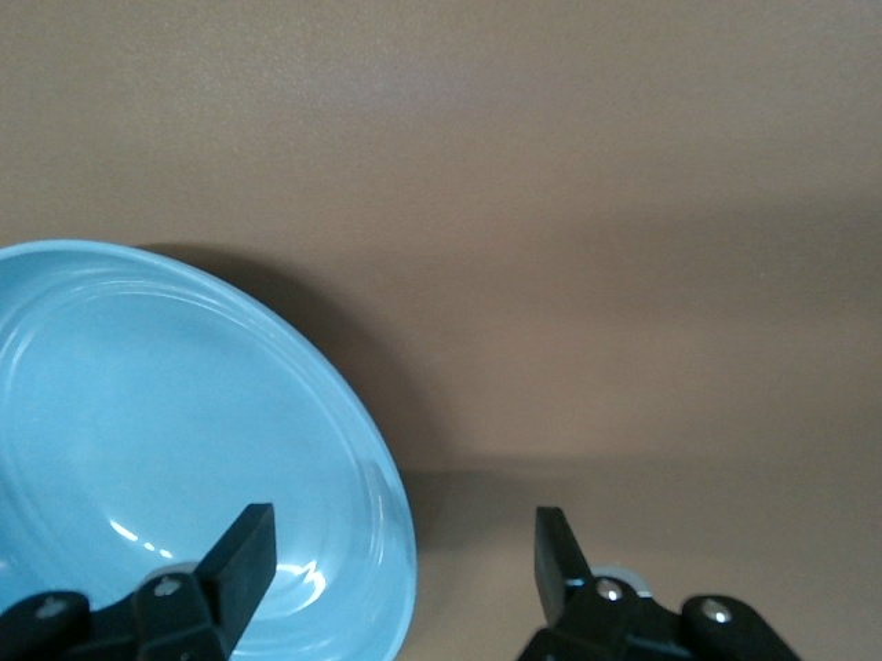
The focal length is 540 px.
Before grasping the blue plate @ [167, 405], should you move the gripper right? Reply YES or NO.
NO.
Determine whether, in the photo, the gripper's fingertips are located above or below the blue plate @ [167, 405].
Below.
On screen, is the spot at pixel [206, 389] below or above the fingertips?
Above.
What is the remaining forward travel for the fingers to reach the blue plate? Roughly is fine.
Around 3 centimetres.
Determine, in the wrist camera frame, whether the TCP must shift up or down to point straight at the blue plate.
Up.
